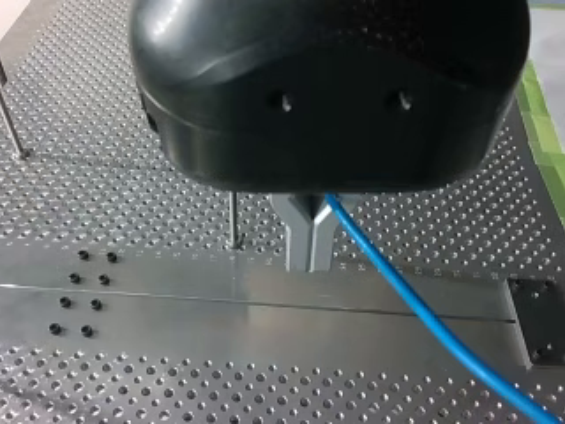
Point x=398, y=219 or point x=535, y=129: which one is nearer the camera?
Answer: Point x=398, y=219 is nearer.
farther from camera: point x=156, y=136 or point x=514, y=329?
Answer: Point x=156, y=136 is farther.
Need depth of point x=92, y=181 from the camera.
Answer: About 65 cm.
distance from camera to point x=34, y=212?
Answer: That's 61 cm.
Is point x=168, y=363 less than 70 cm from the camera? Answer yes or no.
Answer: Yes.
